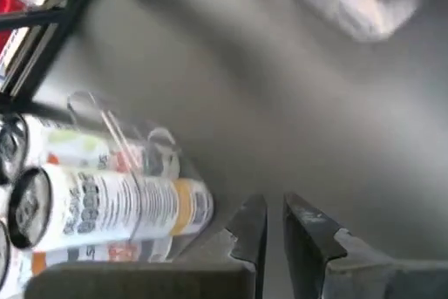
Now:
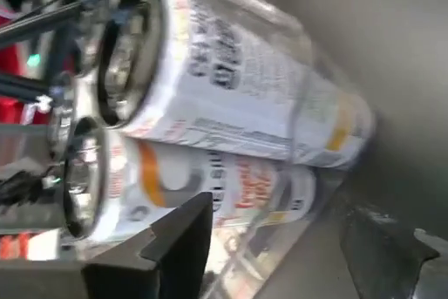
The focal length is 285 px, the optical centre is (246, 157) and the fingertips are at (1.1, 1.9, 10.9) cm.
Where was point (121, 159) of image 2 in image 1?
[19, 258]
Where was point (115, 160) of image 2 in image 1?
[16, 260]
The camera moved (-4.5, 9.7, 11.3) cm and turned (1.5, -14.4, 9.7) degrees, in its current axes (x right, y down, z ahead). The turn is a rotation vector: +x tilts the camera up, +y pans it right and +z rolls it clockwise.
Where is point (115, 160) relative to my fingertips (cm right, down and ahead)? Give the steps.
In image 1: (16, 260)
Lens distortion: small
Corrected for the turn = (16, 260) rotated by (-1.5, 14.4, -9.7) degrees = (132, 280)
Shift in y = 280 - 160 = 120 px
Pixels from centre = 280 - 157 = 123 px
Depth = (focal length * move down - pixels from centre * move ahead) / shift = (285 * 9.7 - 123 * 11.3) / 120 = (2764.5 - 1389.9) / 120 = 1374.6 / 120 = 11.5 cm
Right of the camera = (x - centre x) * depth / focal length = (115 - 246) * 11.5 / 285 = -5.3 cm
Down from the camera = (y - centre y) * depth / focal length = (160 - 157) * 11.5 / 285 = 0.1 cm
From the fingertips = (right, down, depth) - fingertips = (-5.3, 0.1, 11.5) - (1.1, 1.9, 10.9) = (-6.4, -1.8, 0.6) cm
Is that point where the fingertips would close? no
